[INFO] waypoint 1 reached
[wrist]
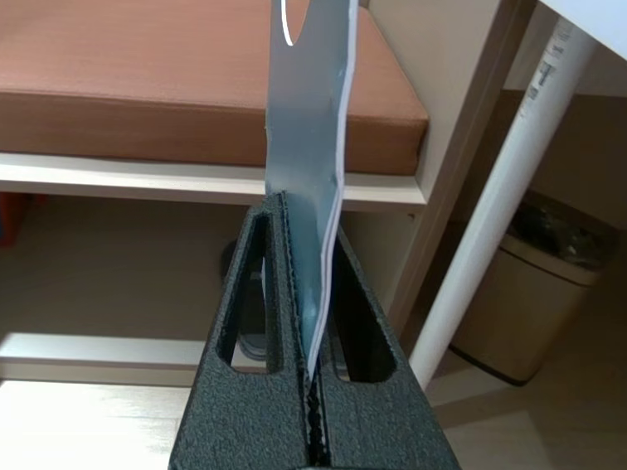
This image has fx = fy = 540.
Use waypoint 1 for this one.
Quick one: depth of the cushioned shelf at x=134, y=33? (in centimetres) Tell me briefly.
That's 75.2 cm.
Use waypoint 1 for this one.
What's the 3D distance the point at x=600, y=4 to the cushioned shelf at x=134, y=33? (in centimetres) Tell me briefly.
Close to 59.0 cm.
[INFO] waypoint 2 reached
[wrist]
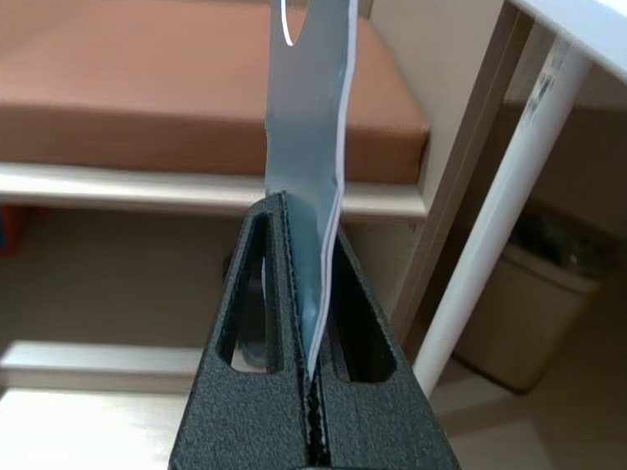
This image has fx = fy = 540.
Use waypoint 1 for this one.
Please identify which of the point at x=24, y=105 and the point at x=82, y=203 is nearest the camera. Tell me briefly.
The point at x=24, y=105 is closest.
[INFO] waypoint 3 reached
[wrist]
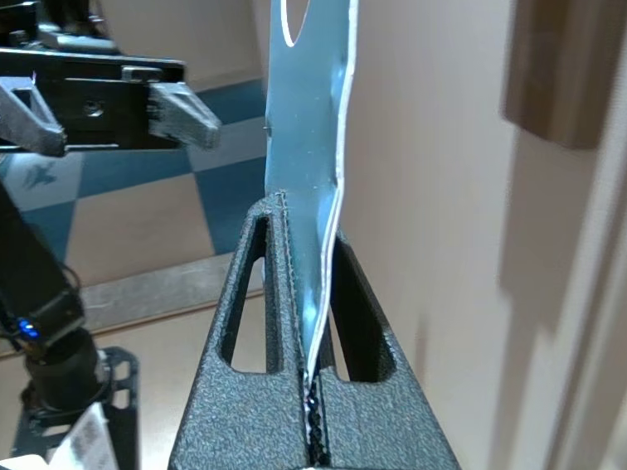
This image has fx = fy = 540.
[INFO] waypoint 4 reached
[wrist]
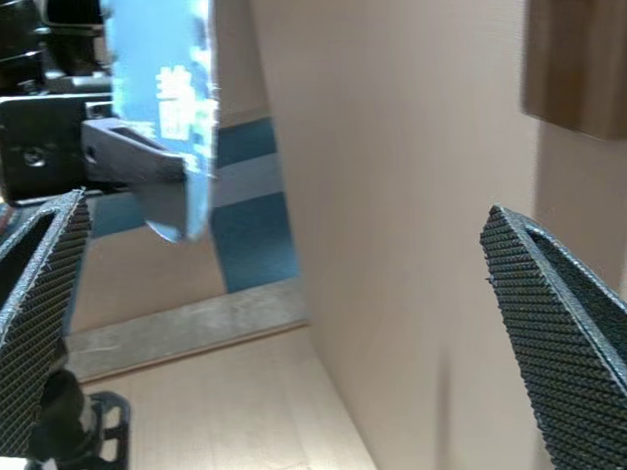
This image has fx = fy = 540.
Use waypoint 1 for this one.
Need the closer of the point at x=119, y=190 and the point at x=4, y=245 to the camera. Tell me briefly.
It looks like the point at x=119, y=190 is nearer.
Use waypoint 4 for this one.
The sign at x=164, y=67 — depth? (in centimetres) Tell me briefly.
The depth is 20.6 cm.
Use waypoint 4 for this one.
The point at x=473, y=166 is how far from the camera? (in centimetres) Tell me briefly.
The camera is 46.3 cm from the point at x=473, y=166.
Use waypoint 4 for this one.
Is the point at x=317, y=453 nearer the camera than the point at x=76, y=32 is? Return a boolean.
false
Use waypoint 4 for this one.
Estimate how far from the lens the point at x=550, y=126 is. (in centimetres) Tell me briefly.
The camera is 36.7 cm from the point at x=550, y=126.
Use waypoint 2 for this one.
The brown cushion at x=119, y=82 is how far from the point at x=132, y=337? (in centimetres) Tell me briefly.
About 45.8 cm.
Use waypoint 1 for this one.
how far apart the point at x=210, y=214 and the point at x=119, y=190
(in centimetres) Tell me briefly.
51.4 cm or so.
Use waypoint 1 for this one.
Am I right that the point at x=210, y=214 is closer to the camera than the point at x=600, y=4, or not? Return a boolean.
false
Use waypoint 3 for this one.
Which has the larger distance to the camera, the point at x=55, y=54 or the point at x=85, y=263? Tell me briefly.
Farther: the point at x=85, y=263
